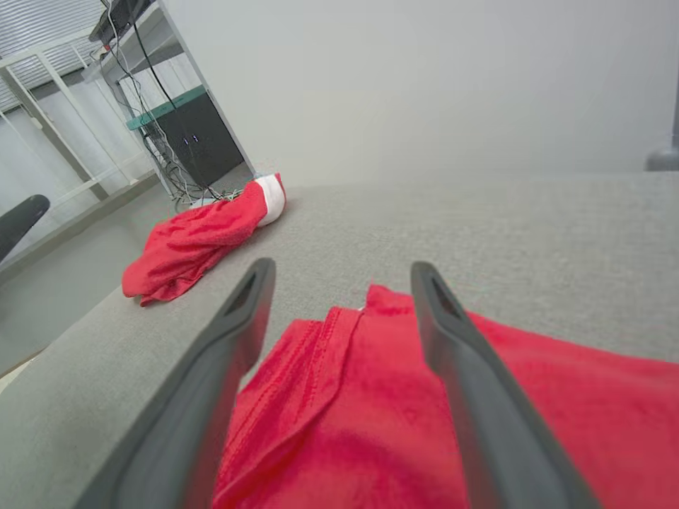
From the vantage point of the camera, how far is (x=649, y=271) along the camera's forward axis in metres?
0.173

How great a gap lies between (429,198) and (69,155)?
297.4cm

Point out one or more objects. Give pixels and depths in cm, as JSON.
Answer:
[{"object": "red jersey", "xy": [613, 430], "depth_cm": 11.0}]

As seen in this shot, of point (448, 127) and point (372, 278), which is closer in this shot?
point (372, 278)

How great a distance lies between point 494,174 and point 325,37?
0.406m

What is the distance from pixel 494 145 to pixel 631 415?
0.555 m

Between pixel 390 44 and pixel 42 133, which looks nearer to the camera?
pixel 390 44

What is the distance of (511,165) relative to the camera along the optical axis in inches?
23.05

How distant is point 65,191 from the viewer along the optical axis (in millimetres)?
2470

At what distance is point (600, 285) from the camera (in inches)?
7.00

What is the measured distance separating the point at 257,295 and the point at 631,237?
225 millimetres

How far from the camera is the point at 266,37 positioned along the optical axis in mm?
726

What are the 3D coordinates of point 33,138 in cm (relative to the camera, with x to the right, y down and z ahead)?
(-206.7, -78.6, 228.2)

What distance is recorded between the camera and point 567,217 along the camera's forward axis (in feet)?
0.771

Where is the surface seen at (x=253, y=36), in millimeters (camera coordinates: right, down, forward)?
(-188, -477, 742)

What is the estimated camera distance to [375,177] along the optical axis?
80.2 centimetres

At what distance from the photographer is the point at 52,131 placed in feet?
7.641

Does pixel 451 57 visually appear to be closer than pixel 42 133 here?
Yes
